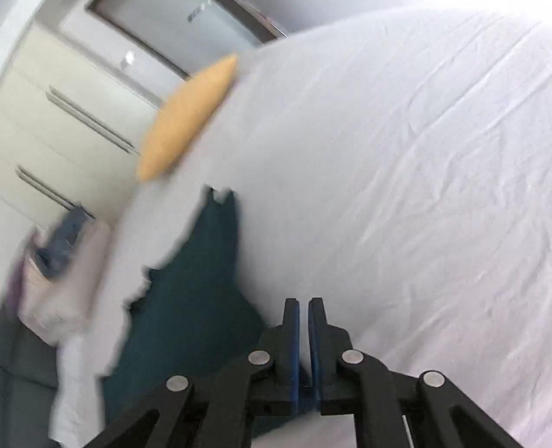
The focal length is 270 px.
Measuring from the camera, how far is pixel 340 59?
297 millimetres

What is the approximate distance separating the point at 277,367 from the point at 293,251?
0.423ft

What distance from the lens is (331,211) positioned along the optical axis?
0.190m

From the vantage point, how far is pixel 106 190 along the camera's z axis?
6.829ft

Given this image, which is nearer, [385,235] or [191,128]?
[385,235]

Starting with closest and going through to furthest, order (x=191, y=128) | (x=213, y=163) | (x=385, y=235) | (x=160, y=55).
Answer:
1. (x=385, y=235)
2. (x=213, y=163)
3. (x=191, y=128)
4. (x=160, y=55)

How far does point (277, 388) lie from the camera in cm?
6.7

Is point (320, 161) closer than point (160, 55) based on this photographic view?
Yes

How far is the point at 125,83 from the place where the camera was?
1798 millimetres

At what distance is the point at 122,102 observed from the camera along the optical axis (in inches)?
72.16

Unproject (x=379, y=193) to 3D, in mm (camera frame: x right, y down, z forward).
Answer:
(67, -21, 164)

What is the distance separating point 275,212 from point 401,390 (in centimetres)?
19.4

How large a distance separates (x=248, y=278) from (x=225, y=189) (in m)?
0.166

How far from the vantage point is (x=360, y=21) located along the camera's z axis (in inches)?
12.31

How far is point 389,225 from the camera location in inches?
5.83

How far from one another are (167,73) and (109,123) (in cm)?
84.5

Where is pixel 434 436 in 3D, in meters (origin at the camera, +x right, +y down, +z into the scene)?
(0.037, 0.052, 0.040)

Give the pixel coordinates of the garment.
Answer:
(195,283)
